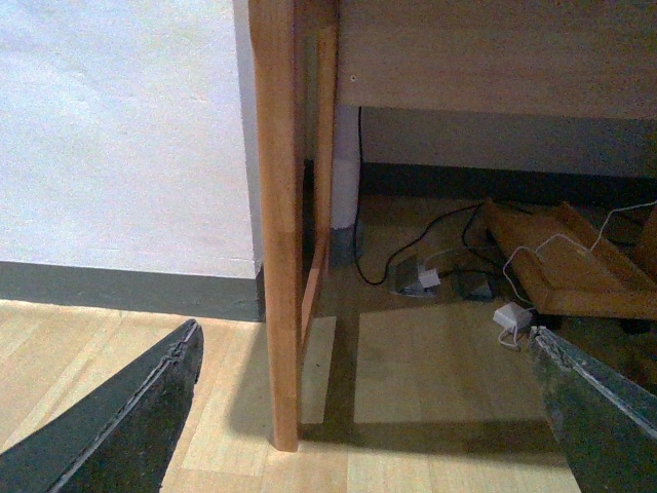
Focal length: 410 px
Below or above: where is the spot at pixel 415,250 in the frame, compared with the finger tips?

above

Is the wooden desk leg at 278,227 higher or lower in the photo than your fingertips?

higher

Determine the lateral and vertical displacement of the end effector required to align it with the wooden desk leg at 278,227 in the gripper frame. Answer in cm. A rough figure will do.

left: 6 cm, down: 12 cm

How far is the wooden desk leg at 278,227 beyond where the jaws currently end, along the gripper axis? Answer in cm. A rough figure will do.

29 cm

